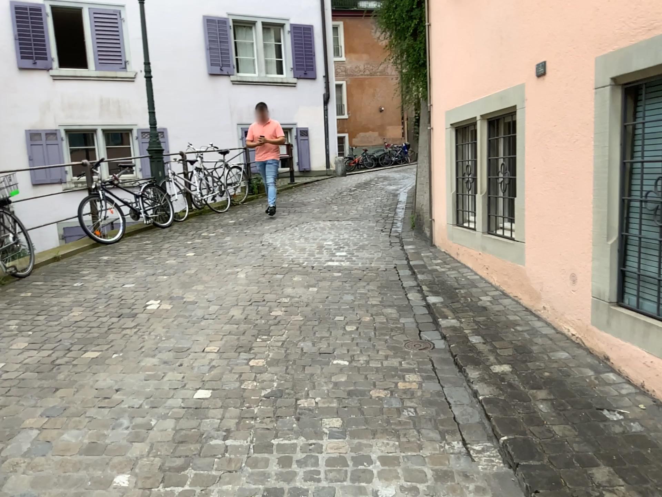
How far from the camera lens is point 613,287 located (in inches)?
110

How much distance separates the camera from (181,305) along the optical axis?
13.9 ft

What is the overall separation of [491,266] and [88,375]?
300 centimetres

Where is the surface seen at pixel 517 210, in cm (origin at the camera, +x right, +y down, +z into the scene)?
(135, -28, 388)

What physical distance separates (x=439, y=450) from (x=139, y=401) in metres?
1.47

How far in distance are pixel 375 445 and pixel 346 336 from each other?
122 cm

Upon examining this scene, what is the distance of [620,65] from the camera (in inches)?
103

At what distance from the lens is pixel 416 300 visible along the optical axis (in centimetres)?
418

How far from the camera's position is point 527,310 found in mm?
3719

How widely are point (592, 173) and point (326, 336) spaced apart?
71.9 inches

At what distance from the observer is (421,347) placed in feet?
11.0

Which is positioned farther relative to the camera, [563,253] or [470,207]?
[470,207]

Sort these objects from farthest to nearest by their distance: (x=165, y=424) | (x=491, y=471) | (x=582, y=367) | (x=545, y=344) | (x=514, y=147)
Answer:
(x=514, y=147) > (x=545, y=344) > (x=582, y=367) > (x=165, y=424) > (x=491, y=471)

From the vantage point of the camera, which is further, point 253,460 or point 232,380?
point 232,380

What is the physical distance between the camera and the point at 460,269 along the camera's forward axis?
16.2 ft

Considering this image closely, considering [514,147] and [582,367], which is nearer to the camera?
[582,367]

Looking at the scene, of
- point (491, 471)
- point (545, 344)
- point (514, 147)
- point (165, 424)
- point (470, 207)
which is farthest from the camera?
point (470, 207)

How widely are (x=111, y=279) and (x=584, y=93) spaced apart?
4.07 m

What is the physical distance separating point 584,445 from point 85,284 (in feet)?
13.5

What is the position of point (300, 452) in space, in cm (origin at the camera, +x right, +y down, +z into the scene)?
(-11, 85, 230)

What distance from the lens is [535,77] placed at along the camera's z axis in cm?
347

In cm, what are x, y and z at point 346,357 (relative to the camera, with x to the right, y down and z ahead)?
(12, 64, 323)

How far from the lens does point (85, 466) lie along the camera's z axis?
2217 millimetres
